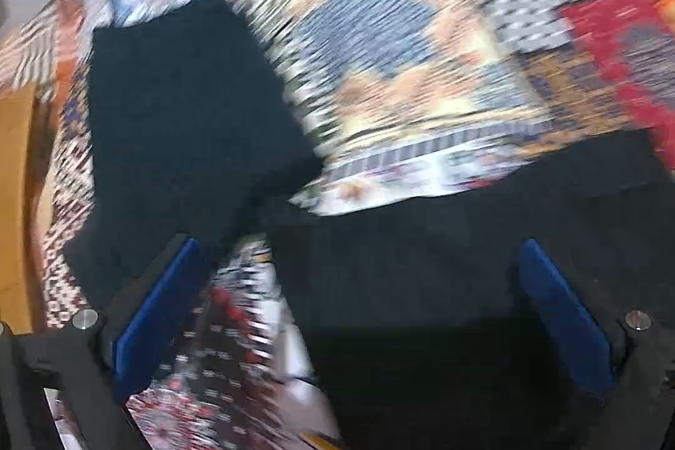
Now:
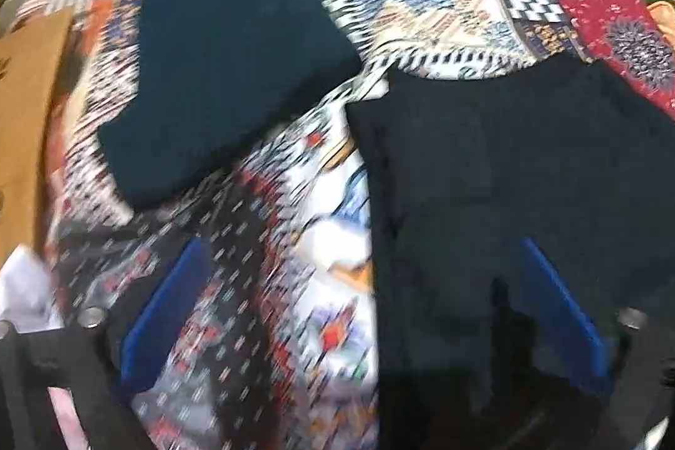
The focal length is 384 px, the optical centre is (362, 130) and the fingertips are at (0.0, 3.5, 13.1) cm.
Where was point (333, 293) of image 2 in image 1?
out of view
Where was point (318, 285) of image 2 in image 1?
[305, 445]
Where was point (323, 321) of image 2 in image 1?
out of view
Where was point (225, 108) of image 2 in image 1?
[183, 221]
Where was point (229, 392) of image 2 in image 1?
out of view
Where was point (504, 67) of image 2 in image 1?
[501, 147]
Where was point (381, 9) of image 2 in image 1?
[343, 82]
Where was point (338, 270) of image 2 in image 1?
[323, 439]
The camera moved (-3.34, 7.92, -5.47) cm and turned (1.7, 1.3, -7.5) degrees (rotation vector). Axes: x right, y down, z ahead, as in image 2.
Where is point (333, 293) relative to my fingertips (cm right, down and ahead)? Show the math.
Same point in image 1: out of view, so can't triangulate
Depth by eye ≈ 18.8 cm
Right of the camera ≈ -1.5 cm
Down from the camera ≈ 8.5 cm
From the fingertips = (right, down, depth) − fingertips = (-1.5, 8.5, 18.8) − (0.0, 3.5, 13.1) = (-1.5, 5.0, 5.7) cm
Between the fingers? no
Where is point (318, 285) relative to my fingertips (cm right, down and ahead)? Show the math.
Same point in image 1: (305, 445)
Lens distortion: too large to triangulate
Depth by eye ≈ 19.4 cm
Right of the camera ≈ -2.4 cm
Down from the camera ≈ 8.3 cm
From the fingertips = (right, down, depth) − fingertips = (-2.4, 8.3, 19.4) − (0.0, 3.5, 13.1) = (-2.4, 4.8, 6.3) cm
Between the fingers? no
